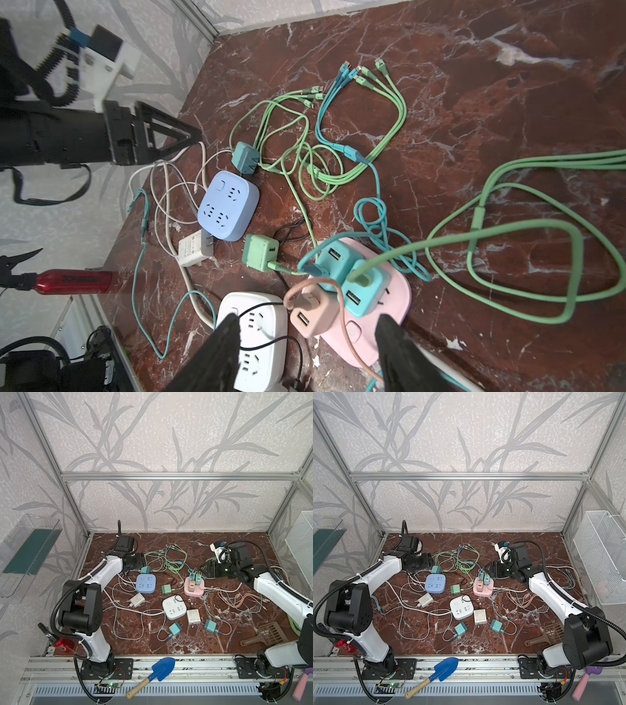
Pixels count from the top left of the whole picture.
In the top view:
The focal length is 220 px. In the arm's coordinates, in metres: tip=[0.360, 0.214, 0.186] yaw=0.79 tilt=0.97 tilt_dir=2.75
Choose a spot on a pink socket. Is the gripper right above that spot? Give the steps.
Pink socket: at (359, 343)
Where the gripper would land: (364, 310)
Error right in the image ≈ -0.021 m
Error up in the image ≈ -0.029 m
Image right, in the arm's axes = (cos(yaw), sin(yaw)) = (cos(0.79), sin(0.79)) = (0.704, 0.710)
Image up, in the arm's axes = (-sin(yaw), cos(yaw)) = (-0.710, 0.704)
Move = error right · image right + error up · image up = -0.021 · (0.704, 0.710) + (-0.029) · (-0.710, 0.704) = (0.006, -0.035) m
Goal = tip + move = (0.360, 0.214) + (0.006, -0.035) = (0.366, 0.179) m
Distance to move = √(0.006² + (-0.035)²) = 0.036 m
Lined up (within 0.02 m)? 0.036 ≥ 0.02, so no
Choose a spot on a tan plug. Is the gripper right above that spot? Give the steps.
Tan plug: at (314, 312)
Where the gripper would land: (364, 310)
Error right in the image ≈ -0.045 m
Error up in the image ≈ -0.001 m
Image right, in the arm's axes = (cos(yaw), sin(yaw)) = (cos(0.79), sin(0.79)) = (0.704, 0.710)
Image up, in the arm's axes = (-sin(yaw), cos(yaw)) = (-0.710, 0.704)
Move = error right · image right + error up · image up = -0.045 · (0.704, 0.710) + (-0.001) · (-0.710, 0.704) = (-0.031, -0.033) m
Goal = tip + move = (0.360, 0.214) + (-0.031, -0.033) = (0.329, 0.181) m
Distance to move = √((-0.031)² + (-0.033)²) = 0.045 m
Lined up (within 0.02 m)? 0.045 ≥ 0.02, so no
